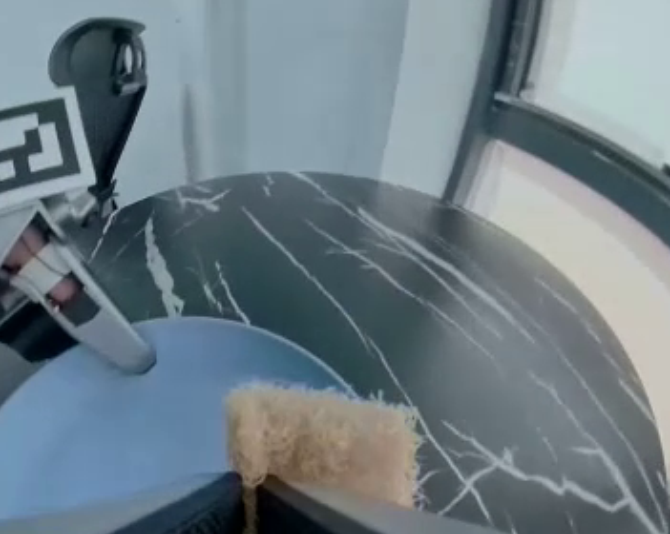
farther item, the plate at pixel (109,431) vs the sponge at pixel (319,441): The plate.
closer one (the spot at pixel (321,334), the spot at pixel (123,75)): The spot at pixel (321,334).
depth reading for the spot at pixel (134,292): 241 millimeters.
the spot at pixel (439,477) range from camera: 161 millimeters.
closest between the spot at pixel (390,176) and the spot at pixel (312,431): The spot at pixel (312,431).
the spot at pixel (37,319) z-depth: 131 millimeters.
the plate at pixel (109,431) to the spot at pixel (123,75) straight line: 797 millimeters.
